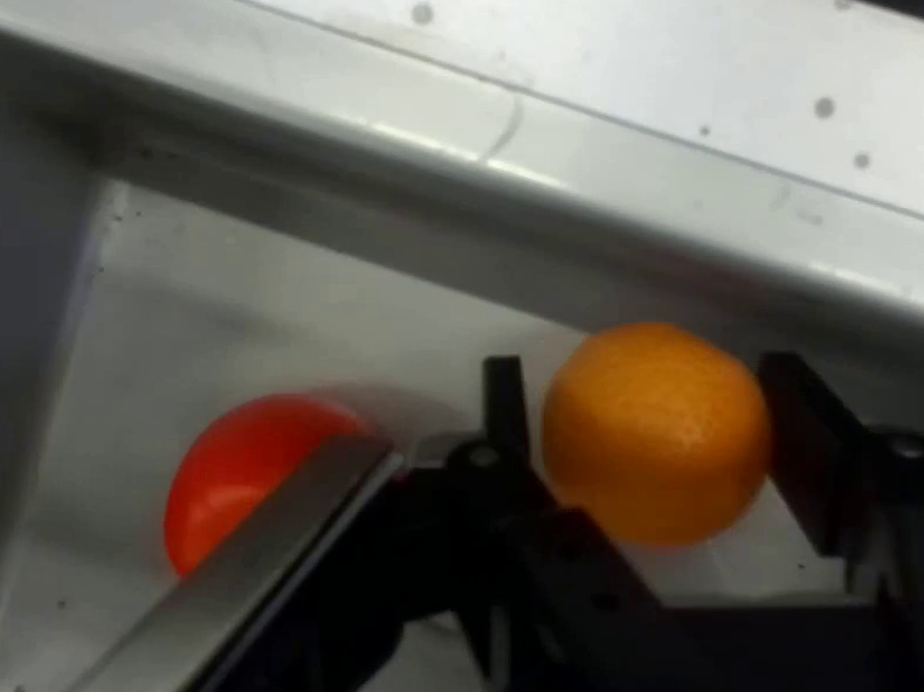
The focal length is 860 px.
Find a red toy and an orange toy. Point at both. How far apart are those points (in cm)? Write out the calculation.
Red toy: pixel (250, 470), depth ~ 15.7 cm
Orange toy: pixel (657, 441), depth ~ 14.8 cm
Offset in the image plane ~ 7.3 cm
Depth offset = 15.7 - 14.8 = 0.9 cm
Distance = sqrt(offset in the image plane**2 + depth offset**2) = sqrt(7.3**2 + 0.9**2) = 7.4 cm
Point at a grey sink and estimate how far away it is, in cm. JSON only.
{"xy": [412, 130], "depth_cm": 11.9}
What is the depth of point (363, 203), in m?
0.185
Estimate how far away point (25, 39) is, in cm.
12.4
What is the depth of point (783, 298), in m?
0.137
